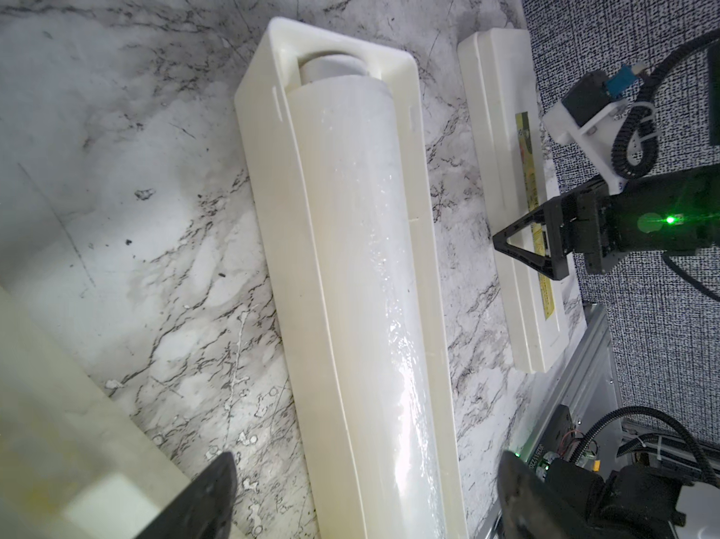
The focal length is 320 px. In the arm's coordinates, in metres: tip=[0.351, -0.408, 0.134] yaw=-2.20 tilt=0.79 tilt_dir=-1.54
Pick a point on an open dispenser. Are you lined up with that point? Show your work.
Open dispenser: at (287, 245)
Spot straight below the gripper: (236, 375)
Offset right in the picture ≈ 0.015 m
Offset up in the picture ≈ 0.070 m
Picture right, in the arm's axes = (cos(yaw), sin(yaw)) = (cos(-2.20), sin(-2.20)) = (-0.589, -0.808)
Picture up, in the arm's axes = (-sin(yaw), cos(yaw)) = (0.808, -0.589)
Move = offset right · picture right + offset up · picture up = 0.015 · (-0.589, -0.808) + 0.070 · (0.808, -0.589) = (0.048, -0.053) m
Goal = tip + move = (0.351, -0.408) + (0.048, -0.053) = (0.399, -0.461) m
Length of the move = √(0.048² + (-0.053)²) = 0.072 m
Lined up (within 0.02 m)? 0.072 ≥ 0.02, so no
